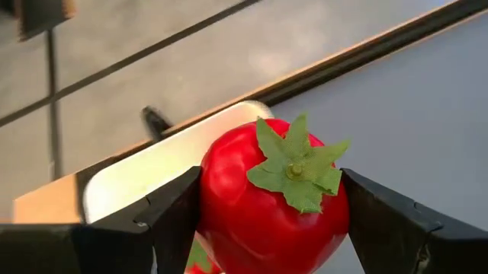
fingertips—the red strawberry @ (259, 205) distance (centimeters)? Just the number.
2.6
